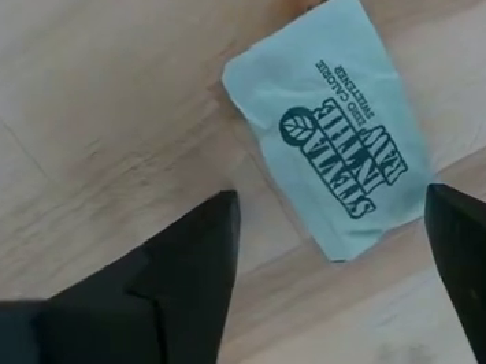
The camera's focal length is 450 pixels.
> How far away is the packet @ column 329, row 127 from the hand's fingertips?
2.4 centimetres
